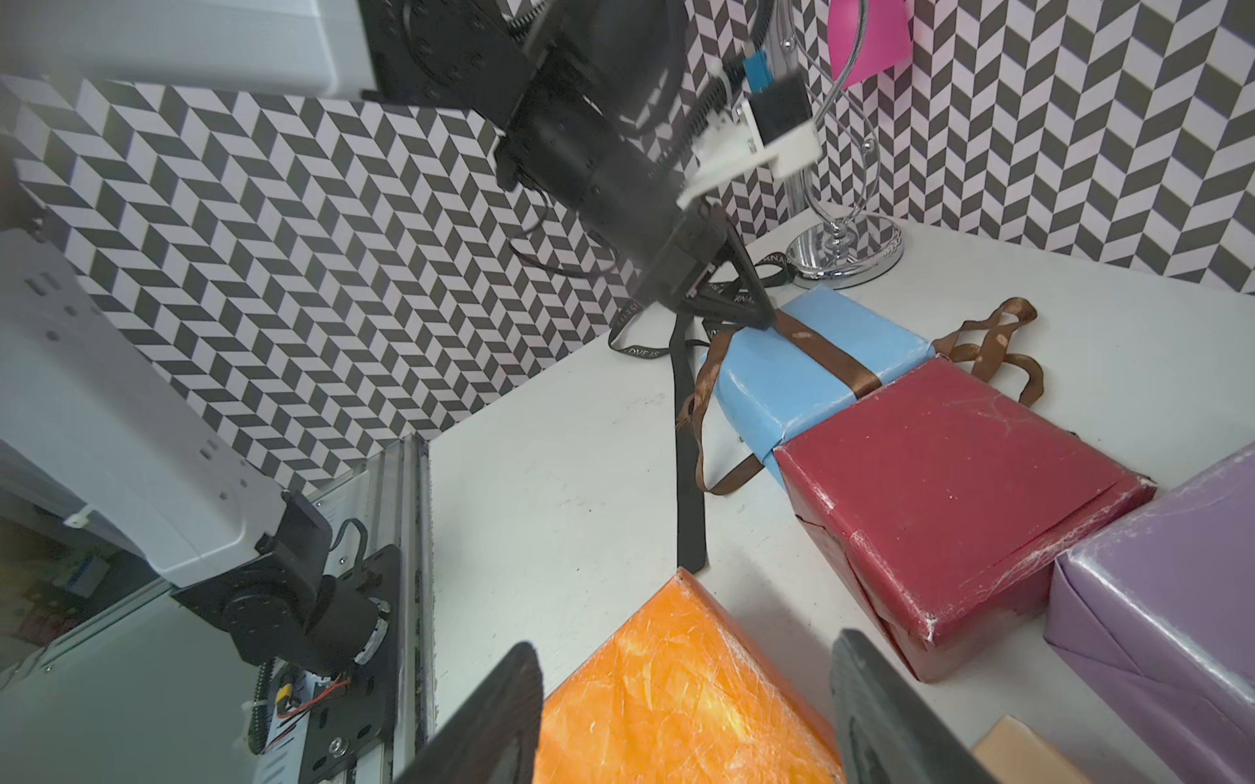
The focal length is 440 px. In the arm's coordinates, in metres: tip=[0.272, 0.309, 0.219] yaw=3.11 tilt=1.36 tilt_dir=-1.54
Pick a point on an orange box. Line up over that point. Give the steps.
Orange box: pixel (677, 706)
Going straight down, the gripper lands: below the picture
Offset right in the picture ≈ -0.033 m
Offset up in the picture ≈ 0.036 m
Picture right, in the arm's axes = (cos(yaw), sin(yaw)) = (cos(3.11), sin(3.11)) = (-1.000, 0.032)
Picture up, in the arm's axes = (-sin(yaw), cos(yaw)) = (-0.032, -1.000)
Move = offset right * picture right + offset up * picture up = -0.033 * (-1.000, 0.032) + 0.036 * (-0.032, -1.000) = (0.032, -0.037) m
New position = tip + move = (0.272, 0.309) + (0.032, -0.037) = (0.304, 0.272) m
Distance to move = sqrt(0.032^2 + (-0.037)^2) = 0.049 m
Lined up already (within 0.02 m)? 0.049 >= 0.02, so no
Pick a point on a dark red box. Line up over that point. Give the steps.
Dark red box: pixel (943, 491)
Going straight down, the gripper lands: below the picture
Offset right in the picture ≈ 0.121 m
Offset up in the picture ≈ 0.120 m
Picture right, in the arm's axes = (cos(yaw), sin(yaw)) = (cos(3.11), sin(3.11)) = (-1.000, 0.032)
Picture up, in the arm's axes = (-sin(yaw), cos(yaw)) = (-0.032, -1.000)
Move = offset right * picture right + offset up * picture up = 0.121 * (-1.000, 0.032) + 0.120 * (-0.032, -1.000) = (-0.125, -0.116) m
New position = tip + move = (0.272, 0.309) + (-0.125, -0.116) = (0.147, 0.193) m
Distance to move = sqrt((-0.125)^2 + (-0.116)^2) = 0.171 m
Lined up already (within 0.02 m)? 0.171 >= 0.02, so no
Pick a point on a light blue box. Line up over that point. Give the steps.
Light blue box: pixel (778, 393)
Going straight down, the gripper lands: below the picture
Offset right in the picture ≈ 0.054 m
Offset up in the picture ≈ 0.221 m
Picture right, in the arm's axes = (cos(yaw), sin(yaw)) = (cos(3.11), sin(3.11)) = (-1.000, 0.032)
Picture up, in the arm's axes = (-sin(yaw), cos(yaw)) = (-0.032, -1.000)
Move = offset right * picture right + offset up * picture up = 0.054 * (-1.000, 0.032) + 0.221 * (-0.032, -1.000) = (-0.061, -0.219) m
New position = tip + move = (0.272, 0.309) + (-0.061, -0.219) = (0.211, 0.090) m
Distance to move = sqrt((-0.061)^2 + (-0.219)^2) = 0.227 m
Lined up already (within 0.02 m)? 0.227 >= 0.02, so no
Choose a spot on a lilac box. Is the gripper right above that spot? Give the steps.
Lilac box: pixel (1152, 589)
Going straight down, the gripper lands: below the picture
Offset right in the picture ≈ 0.172 m
Offset up in the picture ≈ 0.056 m
Picture right, in the arm's axes = (cos(yaw), sin(yaw)) = (cos(3.11), sin(3.11)) = (-1.000, 0.032)
Picture up, in the arm's axes = (-sin(yaw), cos(yaw)) = (-0.032, -1.000)
Move = offset right * picture right + offset up * picture up = 0.172 * (-1.000, 0.032) + 0.056 * (-0.032, -1.000) = (-0.174, -0.050) m
New position = tip + move = (0.272, 0.309) + (-0.174, -0.050) = (0.098, 0.259) m
Distance to move = sqrt((-0.174)^2 + (-0.050)^2) = 0.181 m
Lined up (within 0.02 m)? 0.181 >= 0.02, so no
